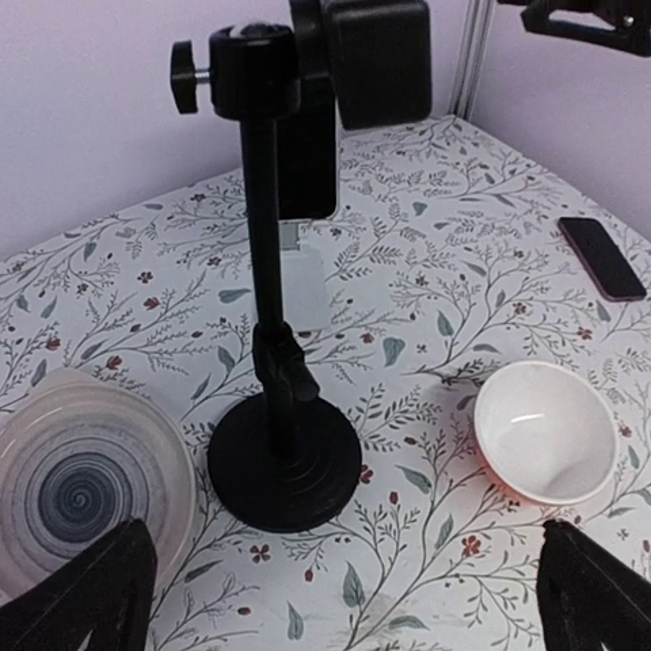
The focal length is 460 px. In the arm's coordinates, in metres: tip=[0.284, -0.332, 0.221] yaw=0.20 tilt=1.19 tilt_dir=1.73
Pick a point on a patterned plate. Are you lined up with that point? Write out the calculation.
Patterned plate: pixel (86, 460)
Where the gripper would land if lowered vertically: (314, 625)
Error right in the image ≈ -0.178 m
Error up in the image ≈ 0.099 m
Image right, in the arm's axes = (cos(yaw), sin(yaw)) = (cos(0.20), sin(0.20)) = (0.980, 0.199)
Image up, in the arm's axes = (-sin(yaw), cos(yaw)) = (-0.199, 0.980)
Move = error right × image right + error up × image up = -0.178 × (0.980, 0.199) + 0.099 × (-0.199, 0.980) = (-0.194, 0.062) m
Goal = tip + move = (0.284, -0.332) + (-0.194, 0.062) = (0.090, -0.270) m
Distance to move = √((-0.194)² + 0.062²) = 0.204 m
Lined up (within 0.02 m)? 0.204 ≥ 0.02, so no
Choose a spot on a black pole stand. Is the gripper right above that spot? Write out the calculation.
Black pole stand: pixel (285, 453)
Where the gripper would land if lowered vertically: (314, 625)
Error right in the image ≈ -0.024 m
Error up in the image ≈ 0.113 m
Image right, in the arm's axes = (cos(yaw), sin(yaw)) = (cos(0.20), sin(0.20)) = (0.980, 0.199)
Image up, in the arm's axes = (-sin(yaw), cos(yaw)) = (-0.199, 0.980)
Move = error right × image right + error up × image up = -0.024 × (0.980, 0.199) + 0.113 × (-0.199, 0.980) = (-0.046, 0.106) m
Goal = tip + move = (0.284, -0.332) + (-0.046, 0.106) = (0.238, -0.226) m
Distance to move = √((-0.046)² + 0.106²) = 0.116 m
Lined up (within 0.02 m)? 0.116 ≥ 0.02, so no
